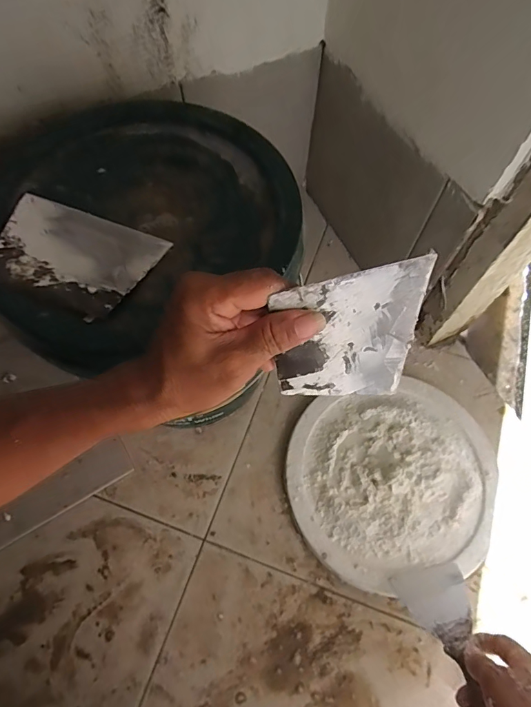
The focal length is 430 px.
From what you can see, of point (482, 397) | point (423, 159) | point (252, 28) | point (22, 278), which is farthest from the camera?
point (482, 397)

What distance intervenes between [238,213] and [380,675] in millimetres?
576

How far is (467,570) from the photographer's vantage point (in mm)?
569

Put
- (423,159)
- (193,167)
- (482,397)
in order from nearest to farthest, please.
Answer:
(193,167)
(423,159)
(482,397)

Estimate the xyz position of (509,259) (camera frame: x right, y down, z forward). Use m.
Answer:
(0.299, -0.116, 0.524)

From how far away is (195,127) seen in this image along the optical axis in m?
0.462

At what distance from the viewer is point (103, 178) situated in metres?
0.434

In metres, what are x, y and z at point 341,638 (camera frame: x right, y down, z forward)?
(0.097, 0.367, 0.549)

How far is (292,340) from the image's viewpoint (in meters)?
0.261

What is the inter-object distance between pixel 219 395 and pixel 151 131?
35.1 cm

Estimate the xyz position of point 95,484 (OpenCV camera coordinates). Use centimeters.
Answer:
(-24.5, 18.8, 61.4)

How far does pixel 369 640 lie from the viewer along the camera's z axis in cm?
54.8

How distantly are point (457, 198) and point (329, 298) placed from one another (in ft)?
1.197

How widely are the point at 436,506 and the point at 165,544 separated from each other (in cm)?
38.5

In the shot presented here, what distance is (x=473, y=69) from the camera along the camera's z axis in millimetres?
561

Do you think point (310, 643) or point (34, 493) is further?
point (34, 493)

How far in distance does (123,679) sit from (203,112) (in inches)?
26.41

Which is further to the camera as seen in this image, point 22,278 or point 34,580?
point 34,580

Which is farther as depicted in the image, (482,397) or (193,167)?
(482,397)

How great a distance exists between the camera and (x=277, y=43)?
2.071 feet

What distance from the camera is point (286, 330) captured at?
0.842 ft

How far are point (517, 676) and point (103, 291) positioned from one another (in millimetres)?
500

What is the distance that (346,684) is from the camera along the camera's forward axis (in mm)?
527
